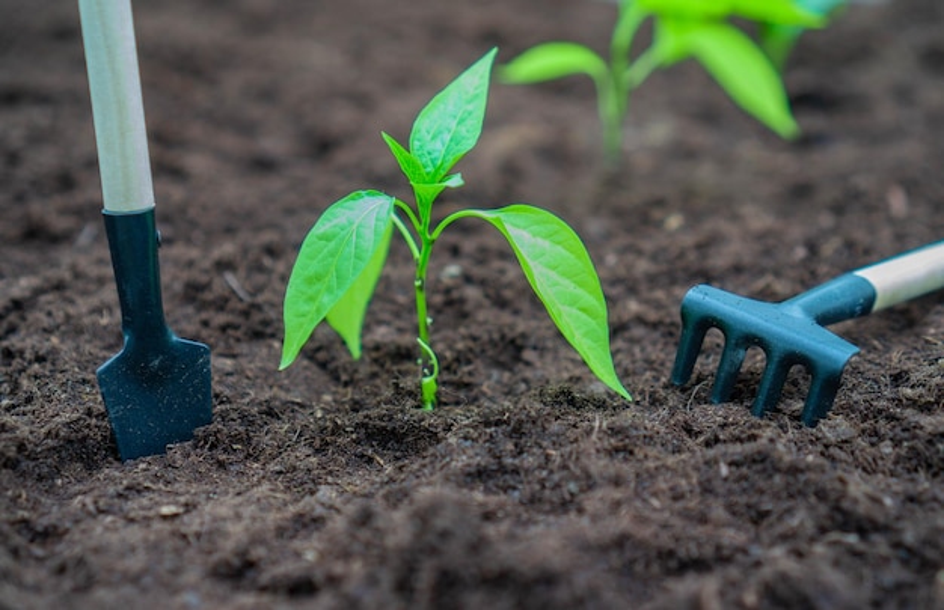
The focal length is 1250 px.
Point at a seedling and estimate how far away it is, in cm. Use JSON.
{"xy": [376, 219], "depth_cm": 36.1}
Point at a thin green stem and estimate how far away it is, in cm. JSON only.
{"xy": [424, 318], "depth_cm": 39.7}
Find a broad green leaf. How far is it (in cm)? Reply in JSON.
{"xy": [561, 280], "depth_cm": 36.5}
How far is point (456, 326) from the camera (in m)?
0.474
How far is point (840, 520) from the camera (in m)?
0.340
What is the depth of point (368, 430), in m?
0.398
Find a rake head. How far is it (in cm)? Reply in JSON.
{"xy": [768, 336], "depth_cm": 38.0}
